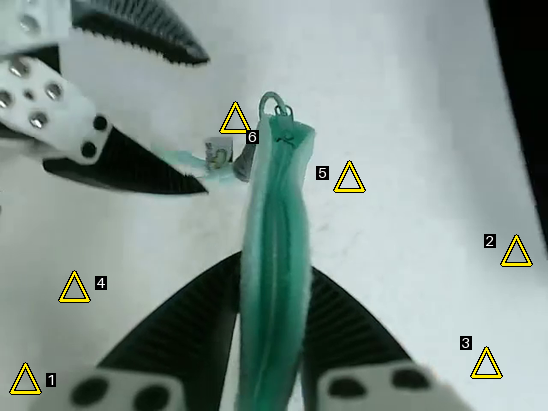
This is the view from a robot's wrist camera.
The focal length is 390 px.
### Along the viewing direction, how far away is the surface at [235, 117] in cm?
Close to 33.2 cm.

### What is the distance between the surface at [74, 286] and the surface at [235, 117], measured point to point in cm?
I get 18.1 cm.

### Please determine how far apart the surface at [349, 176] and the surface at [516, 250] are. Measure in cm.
Estimated: 24.5 cm.

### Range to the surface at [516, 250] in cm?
Its depth is about 46.2 cm.

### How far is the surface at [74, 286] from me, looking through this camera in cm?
Roughly 27.8 cm from the viewpoint.

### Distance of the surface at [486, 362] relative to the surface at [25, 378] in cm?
Around 44.1 cm.

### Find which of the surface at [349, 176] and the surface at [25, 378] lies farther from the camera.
The surface at [349, 176], I'd say.

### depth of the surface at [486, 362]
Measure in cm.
Estimated at 43.2 cm.

